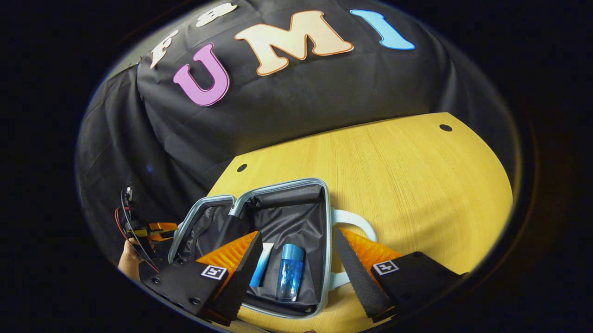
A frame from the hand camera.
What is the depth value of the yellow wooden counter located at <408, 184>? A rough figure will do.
~29 cm

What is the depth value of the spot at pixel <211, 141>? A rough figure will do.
~63 cm

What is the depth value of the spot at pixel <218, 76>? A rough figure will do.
~40 cm

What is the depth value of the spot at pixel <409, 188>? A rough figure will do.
~28 cm

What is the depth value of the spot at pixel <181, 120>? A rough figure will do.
~54 cm

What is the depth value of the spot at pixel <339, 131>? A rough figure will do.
~58 cm

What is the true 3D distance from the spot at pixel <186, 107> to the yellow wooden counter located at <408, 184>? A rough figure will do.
~89 cm

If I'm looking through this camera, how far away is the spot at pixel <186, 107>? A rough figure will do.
~49 cm

